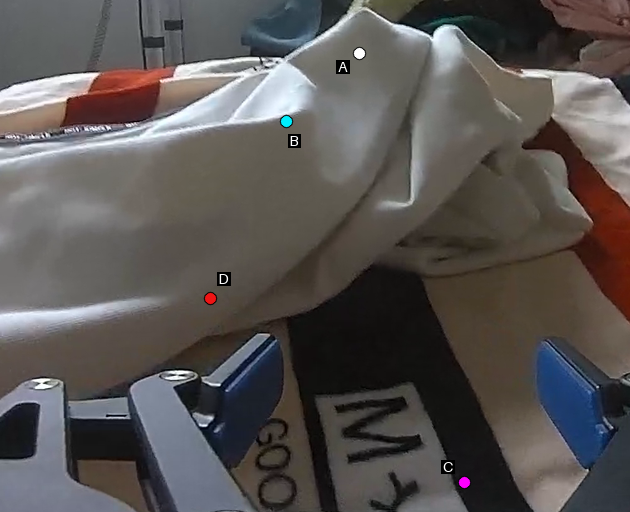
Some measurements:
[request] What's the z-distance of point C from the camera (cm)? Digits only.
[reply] 26.8
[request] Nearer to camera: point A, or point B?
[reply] point B
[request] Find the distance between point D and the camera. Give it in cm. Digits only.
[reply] 32.3
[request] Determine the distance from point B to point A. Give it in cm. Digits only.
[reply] 9.3
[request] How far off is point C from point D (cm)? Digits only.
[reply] 15.7
